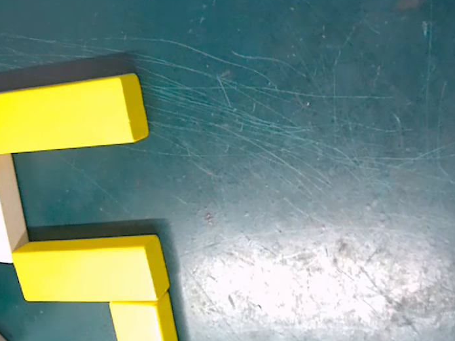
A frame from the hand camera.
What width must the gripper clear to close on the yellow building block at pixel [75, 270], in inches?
The real-world width of the yellow building block at pixel [75, 270] is close to 1.3 inches.

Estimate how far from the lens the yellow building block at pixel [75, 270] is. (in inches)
The distance from the camera to the yellow building block at pixel [75, 270] is 9.3 inches.

